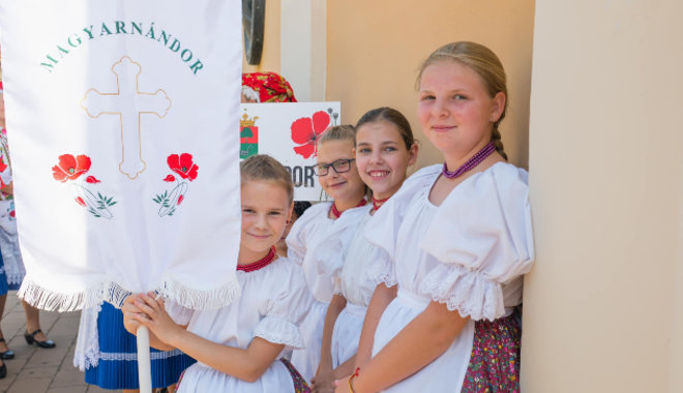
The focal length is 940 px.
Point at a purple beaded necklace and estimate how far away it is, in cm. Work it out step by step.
Location: (470, 161)
Opposite edges: (445, 176), (495, 147)
Span in pixels = √((495 − 445)² + (176 − 147)²) = 58 px
True span ≈ 12.1 cm
Distance from the camera = focal length × true span / span in pixels = 940 × 12.1 / 58 = 196.1 cm
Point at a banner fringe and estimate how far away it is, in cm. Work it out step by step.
Location: (122, 294)
Opposite edges: (19, 296), (240, 292)
Span in pixels = √((240 − 19)² + (296 − 292)²) = 221 px
True span ≈ 46.4 cm
Distance from the camera = focal length × true span / span in pixels = 940 × 46.4 / 221 = 197.4 cm
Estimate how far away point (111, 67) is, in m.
1.926
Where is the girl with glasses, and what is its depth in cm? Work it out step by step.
Location: (316, 229)
Opposite edges: (301, 373), (340, 125)
Span in pixels = √((340 − 301)² + (373 − 125)²) = 251 px
True span ≈ 73.8 cm
Distance from the camera = focal length × true span / span in pixels = 940 × 73.8 / 251 = 276.4 cm
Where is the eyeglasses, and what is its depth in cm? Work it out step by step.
Location: (333, 165)
Opposite edges: (314, 171), (354, 159)
Span in pixels = √((354 − 314)² + (171 − 159)²) = 42 px
True span ≈ 12.2 cm
Distance from the camera = focal length × true span / span in pixels = 940 × 12.2 / 42 = 273.0 cm
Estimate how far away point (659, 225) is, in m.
1.430
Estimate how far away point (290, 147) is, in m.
3.181
